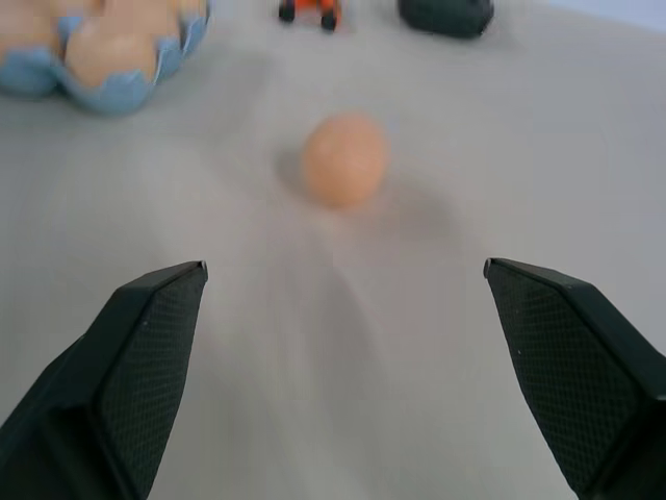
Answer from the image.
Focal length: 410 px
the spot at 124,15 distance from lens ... 25.0 cm
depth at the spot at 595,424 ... 6.4 cm
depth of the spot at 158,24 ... 25.4 cm
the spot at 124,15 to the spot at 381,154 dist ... 18.6 cm
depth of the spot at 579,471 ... 6.8 cm
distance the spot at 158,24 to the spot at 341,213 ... 17.2 cm
